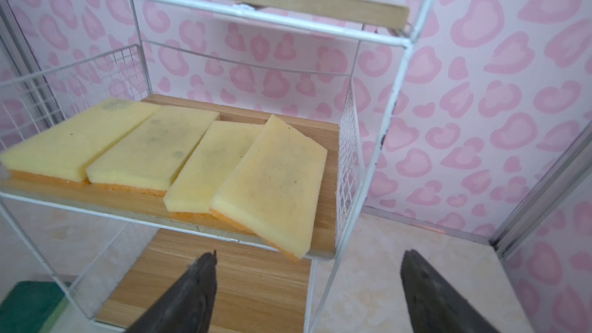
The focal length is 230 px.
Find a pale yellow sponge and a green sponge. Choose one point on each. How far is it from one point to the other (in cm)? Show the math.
Pale yellow sponge: at (265, 197), depth ≈ 16.7 cm
Green sponge: at (37, 295), depth ≈ 32.1 cm
Offset in the image plane ≈ 38.8 cm
Depth offset = 32.1 - 16.7 = 15.4 cm
Total distance = √(offset in the image plane² + depth offset²) = √(38.8² + 15.4²) = 41.7 cm
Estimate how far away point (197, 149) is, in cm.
22.3
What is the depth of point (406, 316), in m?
0.381
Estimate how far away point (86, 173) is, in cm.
19.8
